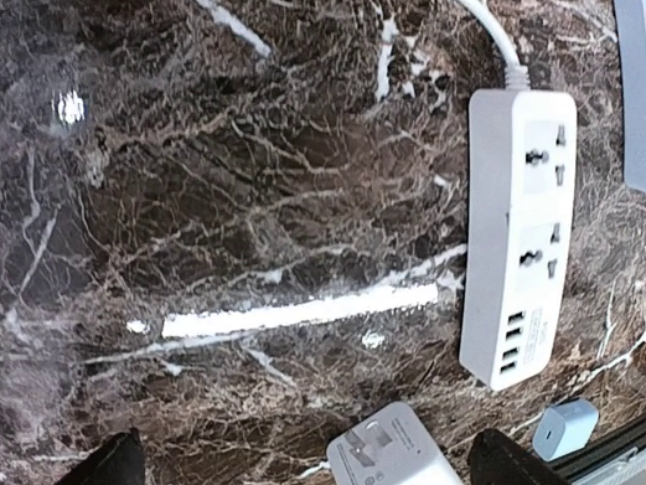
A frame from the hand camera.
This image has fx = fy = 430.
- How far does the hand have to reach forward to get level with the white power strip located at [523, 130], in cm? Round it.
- 11 cm
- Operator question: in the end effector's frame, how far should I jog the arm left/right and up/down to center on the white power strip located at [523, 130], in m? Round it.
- right: 0.10 m, up: 0.06 m
